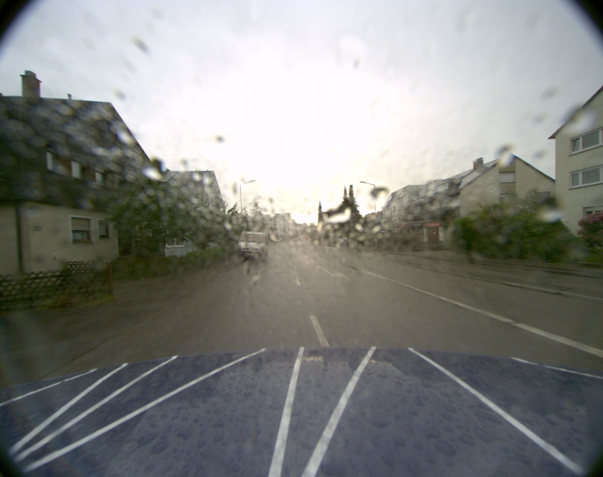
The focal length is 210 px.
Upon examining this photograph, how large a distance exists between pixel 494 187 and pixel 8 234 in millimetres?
38618

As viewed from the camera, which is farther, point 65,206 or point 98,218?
point 98,218

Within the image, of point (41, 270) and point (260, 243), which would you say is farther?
point (260, 243)

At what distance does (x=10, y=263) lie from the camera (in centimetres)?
787

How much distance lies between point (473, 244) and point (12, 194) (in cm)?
2217

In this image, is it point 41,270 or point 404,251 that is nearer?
point 41,270

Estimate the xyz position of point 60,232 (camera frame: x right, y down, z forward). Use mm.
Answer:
(-10373, -352, 9057)

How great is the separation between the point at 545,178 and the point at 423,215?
43.7ft

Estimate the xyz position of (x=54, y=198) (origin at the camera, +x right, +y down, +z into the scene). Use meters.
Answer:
(-10.16, -1.74, 8.67)

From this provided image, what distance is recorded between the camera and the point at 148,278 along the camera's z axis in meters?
9.25

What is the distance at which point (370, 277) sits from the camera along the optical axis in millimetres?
8697

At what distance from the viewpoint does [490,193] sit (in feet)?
83.2

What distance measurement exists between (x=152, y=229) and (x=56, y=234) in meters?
3.41

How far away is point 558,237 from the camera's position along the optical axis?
999 centimetres

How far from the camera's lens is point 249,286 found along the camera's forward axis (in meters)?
7.73

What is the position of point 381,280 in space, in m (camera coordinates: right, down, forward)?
(3.05, 1.52, 8.15)

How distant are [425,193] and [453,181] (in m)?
7.61

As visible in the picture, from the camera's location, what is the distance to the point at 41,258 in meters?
8.29

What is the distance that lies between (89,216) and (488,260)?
72.0 ft

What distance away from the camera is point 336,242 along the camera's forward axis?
58227mm

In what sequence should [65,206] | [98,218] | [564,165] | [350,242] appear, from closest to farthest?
[65,206] → [98,218] → [564,165] → [350,242]

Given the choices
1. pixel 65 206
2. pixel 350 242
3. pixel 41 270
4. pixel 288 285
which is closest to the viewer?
pixel 288 285

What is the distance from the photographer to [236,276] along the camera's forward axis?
976cm
